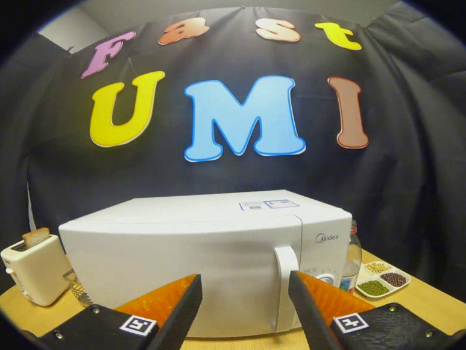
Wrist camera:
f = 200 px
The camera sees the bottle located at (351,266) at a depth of 23.1 centimeters.
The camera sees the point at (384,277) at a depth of 30.0 centimeters.
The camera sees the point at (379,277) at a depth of 30.9 centimeters.
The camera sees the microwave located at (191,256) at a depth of 19.3 centimeters.
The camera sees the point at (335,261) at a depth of 20.3 centimeters.
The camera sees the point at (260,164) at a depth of 55.2 centimeters.
